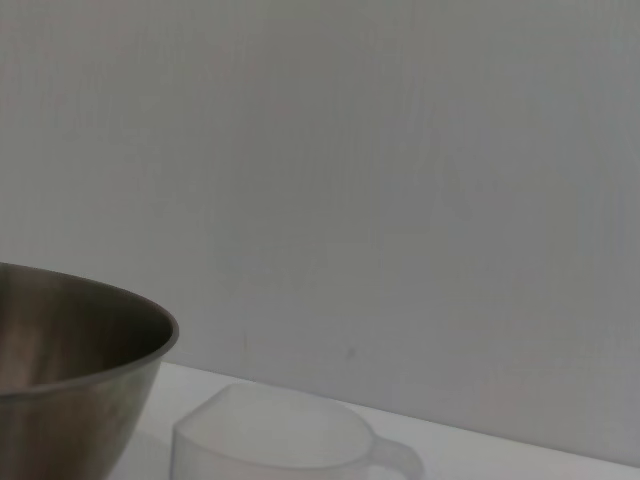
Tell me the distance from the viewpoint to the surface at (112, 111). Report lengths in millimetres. 481 mm or so.
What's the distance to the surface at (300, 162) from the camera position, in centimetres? It's roughly 45.3 cm from the lens.
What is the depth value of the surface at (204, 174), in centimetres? 47.1 cm from the camera.
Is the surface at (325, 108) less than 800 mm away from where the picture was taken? yep
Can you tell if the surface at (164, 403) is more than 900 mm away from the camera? nope
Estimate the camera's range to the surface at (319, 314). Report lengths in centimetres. The camera is 46.7 cm from the surface at (319, 314).
